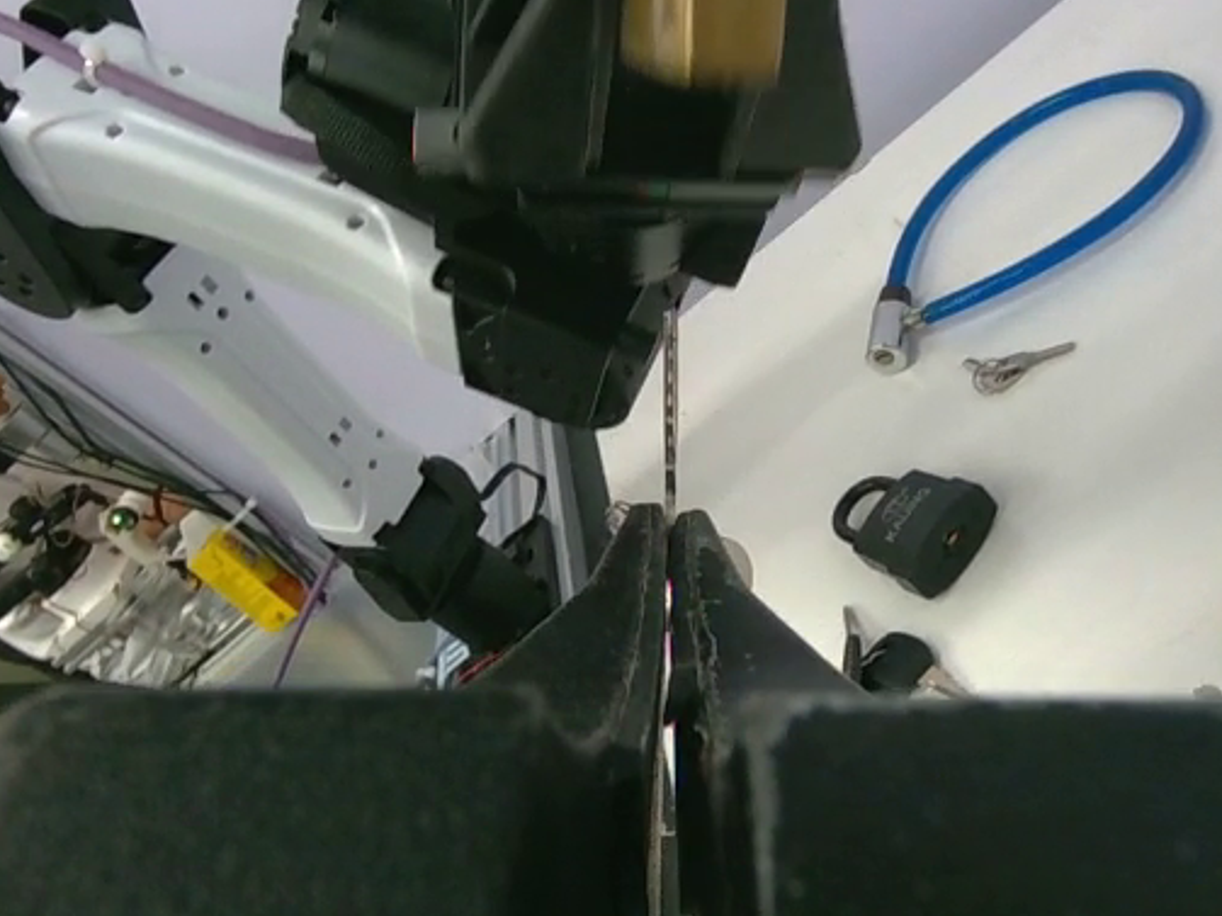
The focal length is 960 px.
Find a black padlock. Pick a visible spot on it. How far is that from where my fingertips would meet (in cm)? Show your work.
Where the fingertips would meet: at (672, 528), depth ≈ 14.9 cm
Black padlock: at (924, 530), depth ≈ 42.7 cm
Ahead = object depth - fingertip depth = 42.7 - 14.9 = 27.8 cm
Right of the fingertips ≈ 11.2 cm
Down from the fingertips ≈ 3.6 cm
Straight-line distance = √(ahead² + right² + down²) = √(27.8² + 11.2² + 3.6²) = 30.2 cm
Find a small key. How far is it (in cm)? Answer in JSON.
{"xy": [994, 375], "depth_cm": 50.3}
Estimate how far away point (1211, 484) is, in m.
0.38
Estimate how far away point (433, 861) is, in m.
0.03
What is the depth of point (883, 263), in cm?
66.2
